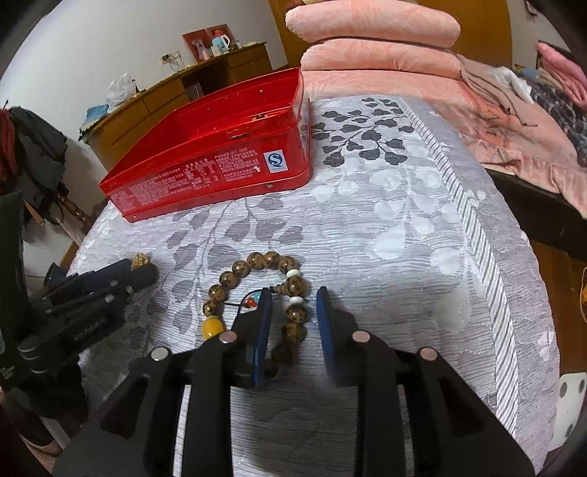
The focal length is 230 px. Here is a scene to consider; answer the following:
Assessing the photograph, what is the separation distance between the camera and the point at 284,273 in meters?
0.138

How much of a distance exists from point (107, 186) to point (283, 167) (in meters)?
0.203

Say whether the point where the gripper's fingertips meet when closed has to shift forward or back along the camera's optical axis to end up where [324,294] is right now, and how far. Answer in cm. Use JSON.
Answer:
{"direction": "back", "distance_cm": 2.2}

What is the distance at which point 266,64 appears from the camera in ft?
6.667

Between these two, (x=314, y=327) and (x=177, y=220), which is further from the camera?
(x=177, y=220)

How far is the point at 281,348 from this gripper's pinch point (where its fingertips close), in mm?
30

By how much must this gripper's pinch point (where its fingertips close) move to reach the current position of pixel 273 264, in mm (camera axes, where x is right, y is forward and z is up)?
(-15, 12, 22)

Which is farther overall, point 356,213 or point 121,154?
point 121,154

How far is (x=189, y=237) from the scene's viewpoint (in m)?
0.184

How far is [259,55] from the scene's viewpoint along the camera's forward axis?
6.192 ft

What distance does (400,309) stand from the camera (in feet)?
0.352

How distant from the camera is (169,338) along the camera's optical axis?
4.99 inches

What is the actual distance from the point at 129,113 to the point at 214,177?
1.556m

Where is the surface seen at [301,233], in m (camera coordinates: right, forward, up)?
(0.005, 0.155, 0.005)

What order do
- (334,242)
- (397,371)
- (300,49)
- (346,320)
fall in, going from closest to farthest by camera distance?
(397,371) → (346,320) → (334,242) → (300,49)

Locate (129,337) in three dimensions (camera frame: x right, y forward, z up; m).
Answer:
(-0.132, 0.132, -0.077)

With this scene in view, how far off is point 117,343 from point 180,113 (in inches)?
14.79

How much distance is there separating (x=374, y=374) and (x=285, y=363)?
6.1 cm

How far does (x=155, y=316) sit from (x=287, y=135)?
0.167 m

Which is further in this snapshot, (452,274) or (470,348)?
(452,274)

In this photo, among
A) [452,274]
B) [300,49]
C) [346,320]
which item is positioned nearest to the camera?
[346,320]

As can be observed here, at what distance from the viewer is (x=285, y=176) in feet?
0.581

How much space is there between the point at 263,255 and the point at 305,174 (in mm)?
76

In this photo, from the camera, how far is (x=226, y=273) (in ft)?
0.472

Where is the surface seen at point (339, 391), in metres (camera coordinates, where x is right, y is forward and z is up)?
(0.022, 0.090, -0.073)

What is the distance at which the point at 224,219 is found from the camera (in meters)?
0.186

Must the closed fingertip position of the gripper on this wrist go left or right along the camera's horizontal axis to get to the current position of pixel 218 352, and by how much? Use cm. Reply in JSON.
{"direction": "left", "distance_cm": 2.7}
